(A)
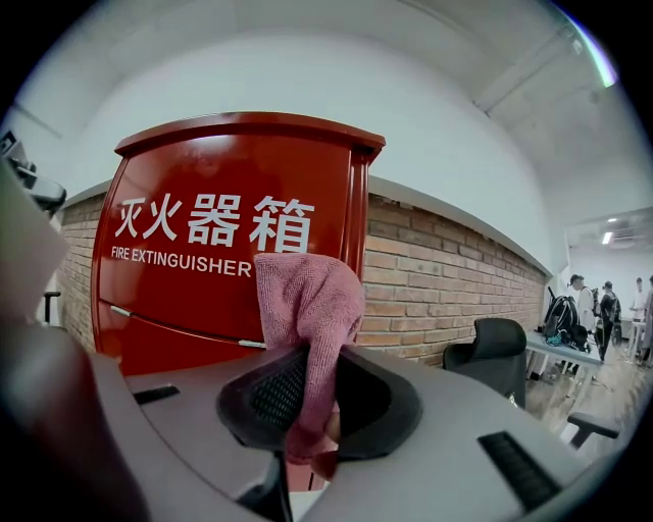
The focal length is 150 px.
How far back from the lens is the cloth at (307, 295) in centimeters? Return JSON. {"result_cm": 8.9}
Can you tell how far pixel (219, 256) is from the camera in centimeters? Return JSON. {"result_cm": 10.8}
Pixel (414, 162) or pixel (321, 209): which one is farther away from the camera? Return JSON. {"result": "pixel (414, 162)"}
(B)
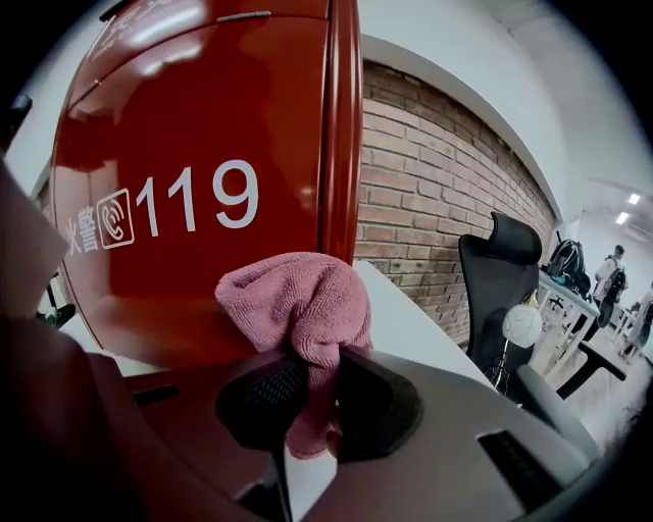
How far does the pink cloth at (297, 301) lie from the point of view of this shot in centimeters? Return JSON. {"result_cm": 8.0}
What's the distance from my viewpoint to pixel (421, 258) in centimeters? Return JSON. {"result_cm": 54.0}
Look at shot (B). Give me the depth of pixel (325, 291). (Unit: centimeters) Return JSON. {"result_cm": 8.1}
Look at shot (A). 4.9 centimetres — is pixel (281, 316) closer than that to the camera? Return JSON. {"result": false}
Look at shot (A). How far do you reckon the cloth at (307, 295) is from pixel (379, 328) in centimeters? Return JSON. {"result_cm": 52.6}
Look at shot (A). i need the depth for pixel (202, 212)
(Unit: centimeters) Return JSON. {"result_cm": 10.5}
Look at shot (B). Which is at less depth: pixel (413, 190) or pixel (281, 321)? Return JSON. {"result": "pixel (281, 321)"}
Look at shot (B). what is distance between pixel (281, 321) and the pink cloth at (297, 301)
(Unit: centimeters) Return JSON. {"result_cm": 1.4}
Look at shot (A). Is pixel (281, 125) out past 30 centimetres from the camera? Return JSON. {"result": false}
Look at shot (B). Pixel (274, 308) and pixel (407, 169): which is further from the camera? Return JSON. {"result": "pixel (407, 169)"}
